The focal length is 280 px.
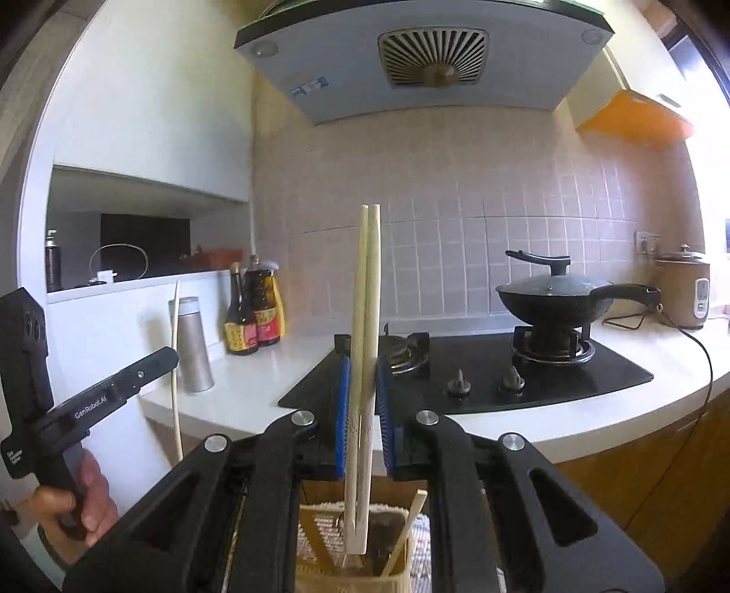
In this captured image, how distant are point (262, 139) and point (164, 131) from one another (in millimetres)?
466

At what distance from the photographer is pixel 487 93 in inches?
26.91

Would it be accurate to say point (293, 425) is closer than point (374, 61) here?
Yes

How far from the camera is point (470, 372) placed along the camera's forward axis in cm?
51.6

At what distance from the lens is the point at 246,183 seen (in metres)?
0.91

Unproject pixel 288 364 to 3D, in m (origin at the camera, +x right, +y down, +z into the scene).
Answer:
(-0.187, 0.168, 0.665)

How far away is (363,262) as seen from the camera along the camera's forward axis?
0.13 meters

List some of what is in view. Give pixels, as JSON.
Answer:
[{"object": "rice cooker", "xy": [682, 292]}, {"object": "utensil holder", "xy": [393, 579]}]

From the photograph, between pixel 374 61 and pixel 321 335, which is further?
pixel 321 335

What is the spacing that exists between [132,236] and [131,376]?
0.92 metres

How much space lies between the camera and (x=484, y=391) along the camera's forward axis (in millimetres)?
435

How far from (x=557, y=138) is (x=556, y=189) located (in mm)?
200

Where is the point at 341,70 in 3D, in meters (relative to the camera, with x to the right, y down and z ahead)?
(-0.062, -0.630, 0.590)

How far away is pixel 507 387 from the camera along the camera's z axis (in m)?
0.42

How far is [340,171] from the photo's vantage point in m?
0.87

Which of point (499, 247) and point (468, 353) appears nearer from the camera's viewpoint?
point (468, 353)

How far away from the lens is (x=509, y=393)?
0.41m

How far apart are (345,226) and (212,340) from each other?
1.795 feet
